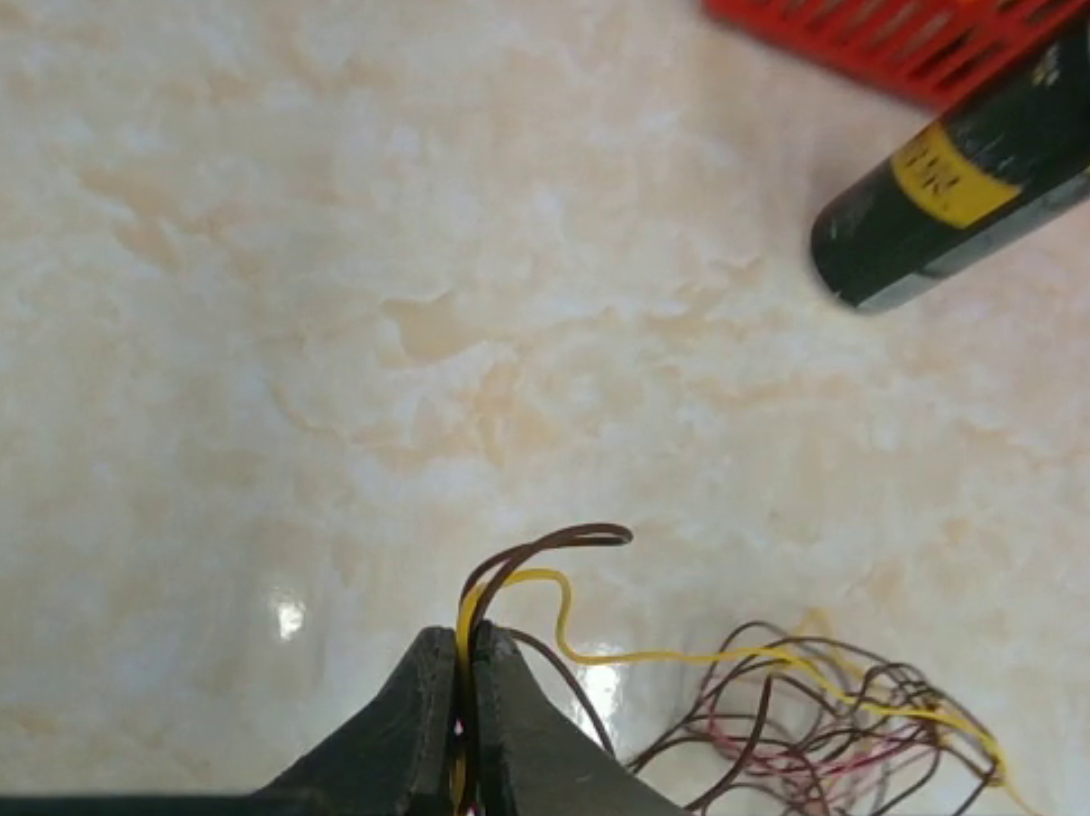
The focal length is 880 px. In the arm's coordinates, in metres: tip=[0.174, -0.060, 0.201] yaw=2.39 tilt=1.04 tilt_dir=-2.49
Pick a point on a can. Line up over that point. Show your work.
Can: at (1070, 120)
Going straight down, the gripper lands at: (335, 658)
Gap right in the image ≈ 0.213 m
Gap up in the image ≈ 0.168 m
Image right, in the arm's axes = (cos(yaw), sin(yaw)) = (cos(2.39), sin(2.39)) = (-0.731, 0.683)
Image up, in the arm's axes = (-sin(yaw), cos(yaw)) = (-0.683, -0.731)
Move = gap right × image right + gap up × image up = 0.213 × (-0.731, 0.683) + 0.168 × (-0.683, -0.731) = (-0.270, 0.023) m
Target = tip + move = (0.174, -0.060) + (-0.270, 0.023) = (-0.096, -0.037) m
Length of the move = √((-0.270)² + 0.023²) = 0.271 m
Lined up already (within 0.02 m)? 0.271 ≥ 0.02, so no
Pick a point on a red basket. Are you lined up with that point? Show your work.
Red basket: at (927, 50)
Going straight down, the gripper lands at: (335, 658)
Gap right in the image ≈ 0.250 m
Gap up in the image ≈ 0.267 m
Image right, in the arm's axes = (cos(yaw), sin(yaw)) = (cos(2.39), sin(2.39)) = (-0.731, 0.683)
Image up, in the arm's axes = (-sin(yaw), cos(yaw)) = (-0.683, -0.731)
Move = gap right × image right + gap up × image up = 0.250 × (-0.731, 0.683) + 0.267 × (-0.683, -0.731) = (-0.365, -0.024) m
Target = tip + move = (0.174, -0.060) + (-0.365, -0.024) = (-0.191, -0.084) m
Length of the move = √((-0.365)² + (-0.024)²) = 0.366 m
Lined up (within 0.02 m)? 0.366 ≥ 0.02, so no
